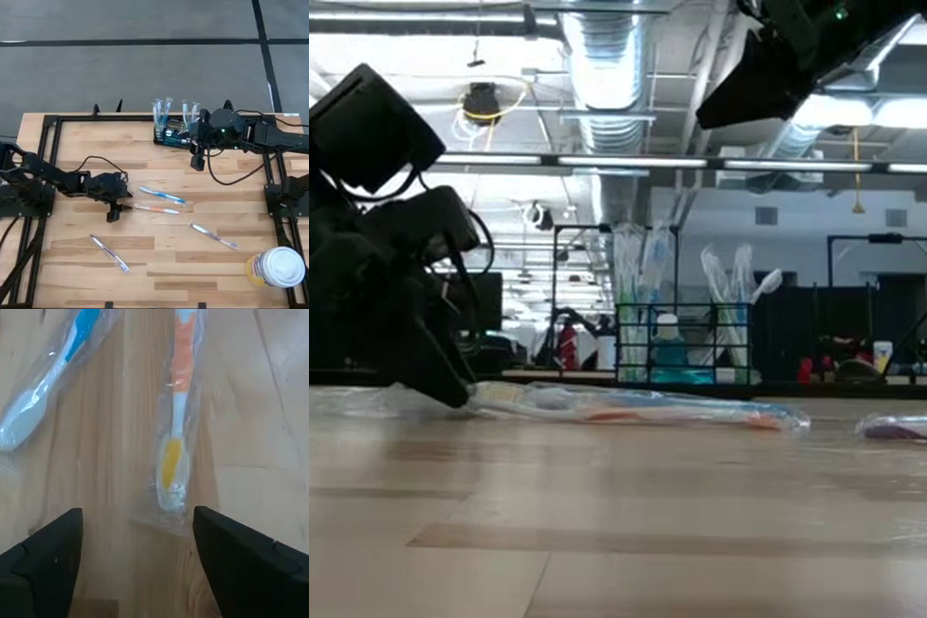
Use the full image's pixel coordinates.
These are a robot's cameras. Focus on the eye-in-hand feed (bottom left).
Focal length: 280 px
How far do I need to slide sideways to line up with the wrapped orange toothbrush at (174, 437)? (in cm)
Best guess: 1.8cm to the right.
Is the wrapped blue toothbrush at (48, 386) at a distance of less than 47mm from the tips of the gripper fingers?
No
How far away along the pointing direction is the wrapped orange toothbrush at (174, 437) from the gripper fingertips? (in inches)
1.4in from the fingertips.
